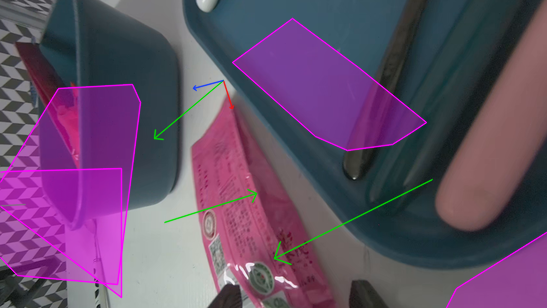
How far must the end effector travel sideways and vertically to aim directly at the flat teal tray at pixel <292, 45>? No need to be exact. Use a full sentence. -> To line the gripper up with the flat teal tray at pixel <292, 45>, it should move 1 cm right and 9 cm up.
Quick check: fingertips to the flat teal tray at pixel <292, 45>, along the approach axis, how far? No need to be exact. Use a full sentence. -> Counting only the direction the gripper points, the flat teal tray at pixel <292, 45> is ahead of the jaw tips by 6 cm.
